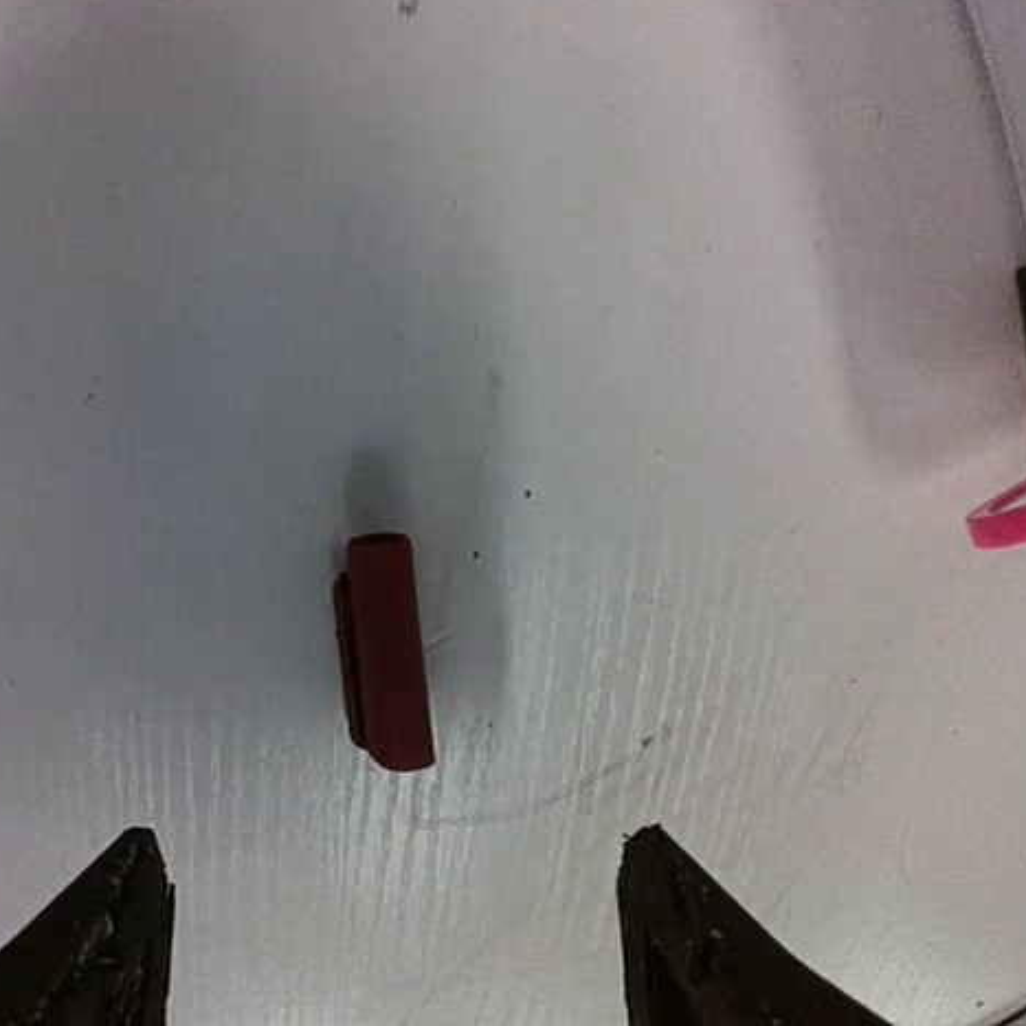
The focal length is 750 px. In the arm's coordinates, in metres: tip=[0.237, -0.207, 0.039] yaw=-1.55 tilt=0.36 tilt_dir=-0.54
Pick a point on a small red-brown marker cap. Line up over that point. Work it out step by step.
Small red-brown marker cap: pixel (374, 592)
Where the gripper would land: (367, 753)
Gap right in the picture ≈ 0.002 m
Gap up in the picture ≈ 0.029 m
Picture right, in the arm's axes = (cos(yaw), sin(yaw)) = (cos(-1.55), sin(-1.55)) = (0.021, -1.000)
Picture up, in the arm's axes = (-sin(yaw), cos(yaw)) = (1.000, 0.021)
Move = gap right × picture right + gap up × picture up = 0.002 × (0.021, -1.000) + 0.029 × (1.000, 0.021) = (0.029, -0.001) m
New position = tip + move = (0.237, -0.207) + (0.029, -0.001) = (0.266, -0.208) m
Length of the move = √(0.029² + (-0.001)²) = 0.029 m
Lined up before the move (within 0.02 m)? 0.029 ≥ 0.02, so no
